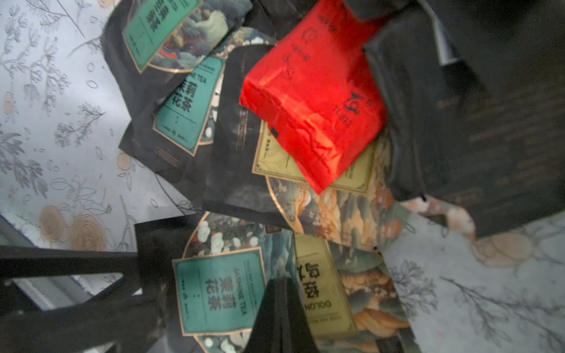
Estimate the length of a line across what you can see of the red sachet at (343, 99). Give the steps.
Real size ≈ 4.9 cm
Opposite edges: (283, 39), (377, 133)
Apparent size = √((377 − 283)² + (133 − 39)²) = 133 px
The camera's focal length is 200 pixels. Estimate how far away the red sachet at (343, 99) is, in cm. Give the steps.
Depth = focal length × real size / apparent size = 200 × 4.9 / 133 = 7.4 cm
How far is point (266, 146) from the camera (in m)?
0.09
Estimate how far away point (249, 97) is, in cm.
8.8
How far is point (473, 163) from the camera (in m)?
0.06
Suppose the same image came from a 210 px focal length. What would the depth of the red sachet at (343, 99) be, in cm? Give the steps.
Depth = focal length × real size / apparent size = 210 × 4.9 / 133 = 7.7 cm
